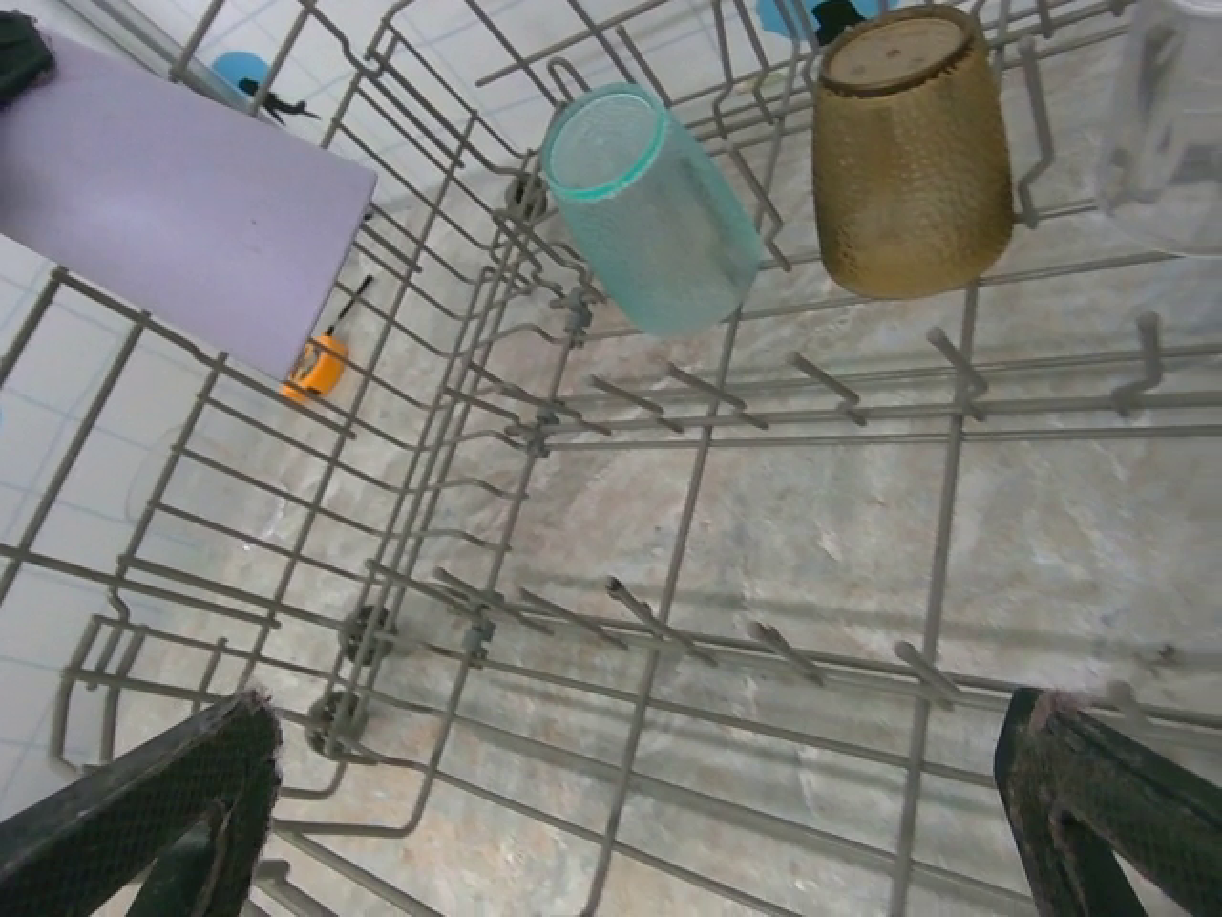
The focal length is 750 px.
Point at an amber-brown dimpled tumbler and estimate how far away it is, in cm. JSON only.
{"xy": [911, 153], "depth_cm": 24.1}
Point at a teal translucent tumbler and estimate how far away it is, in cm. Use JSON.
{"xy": [650, 207], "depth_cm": 29.4}
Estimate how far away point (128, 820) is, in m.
0.07
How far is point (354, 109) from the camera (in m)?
0.68
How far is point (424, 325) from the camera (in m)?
0.61
